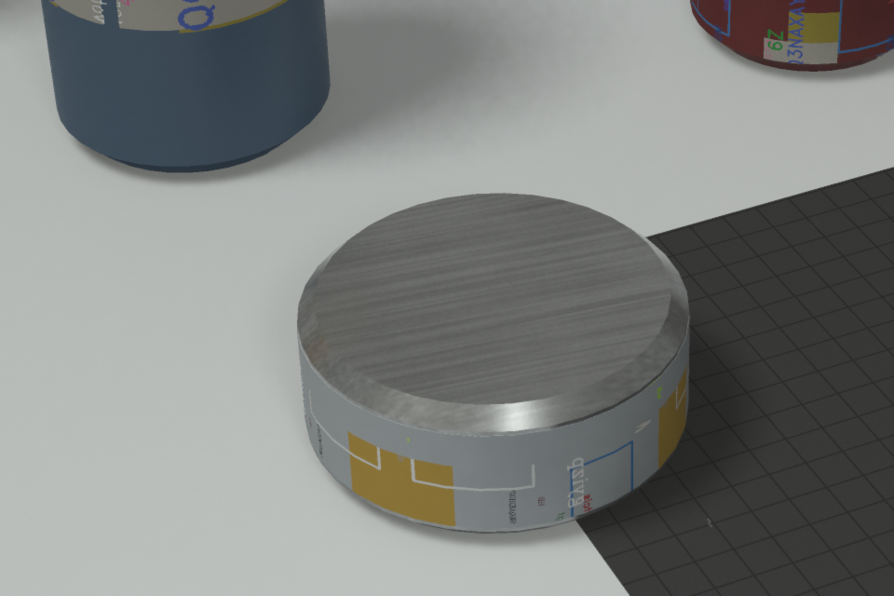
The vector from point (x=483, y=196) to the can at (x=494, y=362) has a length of 62 mm.
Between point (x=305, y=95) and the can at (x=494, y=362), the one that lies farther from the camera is point (x=305, y=95).
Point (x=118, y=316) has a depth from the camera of 657 mm.
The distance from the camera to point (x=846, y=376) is 627 mm.
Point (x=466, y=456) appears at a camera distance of 571 mm.
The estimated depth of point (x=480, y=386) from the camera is 573 mm.
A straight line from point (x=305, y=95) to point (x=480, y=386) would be 155 mm long.
